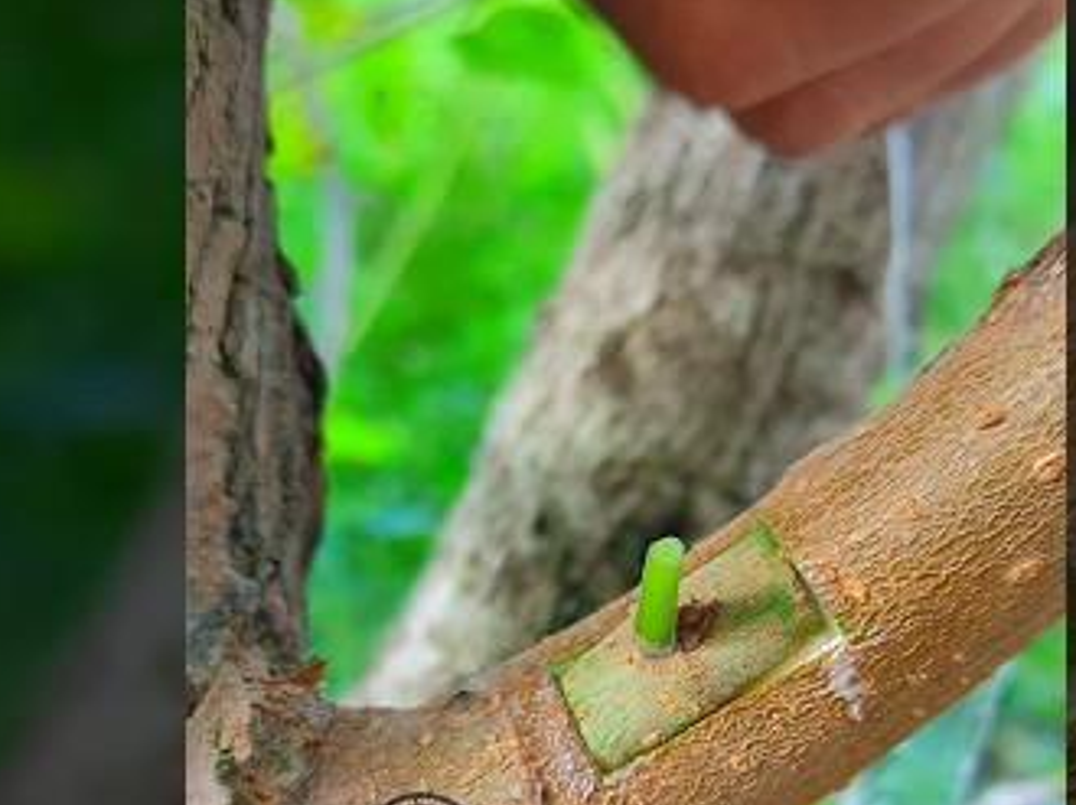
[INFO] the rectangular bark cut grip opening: 0.6 inches
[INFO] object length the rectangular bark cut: 1.3 inches
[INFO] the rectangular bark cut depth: 15.6 inches
